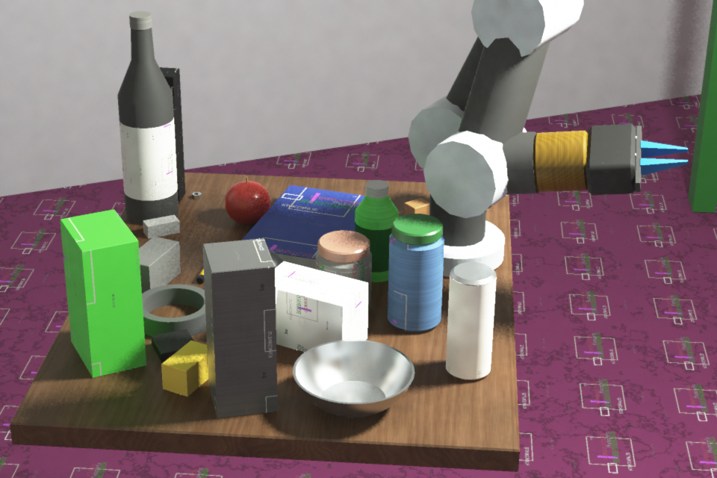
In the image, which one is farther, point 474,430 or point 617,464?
point 617,464

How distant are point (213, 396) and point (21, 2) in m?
2.708

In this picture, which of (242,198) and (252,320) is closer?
(252,320)

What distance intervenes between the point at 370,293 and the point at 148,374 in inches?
12.05

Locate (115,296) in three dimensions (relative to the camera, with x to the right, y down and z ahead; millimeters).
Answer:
(-279, 66, 1621)

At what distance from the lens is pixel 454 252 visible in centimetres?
187.7

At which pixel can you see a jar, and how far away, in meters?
[415, 272], 1.712 meters

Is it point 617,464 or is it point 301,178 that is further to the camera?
point 617,464

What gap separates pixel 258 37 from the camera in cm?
436.6

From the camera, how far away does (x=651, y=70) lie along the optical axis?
16.371 ft

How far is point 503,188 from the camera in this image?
5.626 feet

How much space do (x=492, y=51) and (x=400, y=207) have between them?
0.422 metres

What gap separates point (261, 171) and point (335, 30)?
50.4 centimetres

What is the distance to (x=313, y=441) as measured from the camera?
1548 millimetres

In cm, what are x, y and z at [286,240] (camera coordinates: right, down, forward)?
(-9.8, 0.3, 192.2)

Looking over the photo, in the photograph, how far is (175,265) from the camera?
1.873 metres

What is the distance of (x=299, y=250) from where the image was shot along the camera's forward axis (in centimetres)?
189.6

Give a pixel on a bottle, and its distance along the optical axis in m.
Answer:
[376, 225], 1.836 m

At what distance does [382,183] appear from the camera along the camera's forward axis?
6.051ft
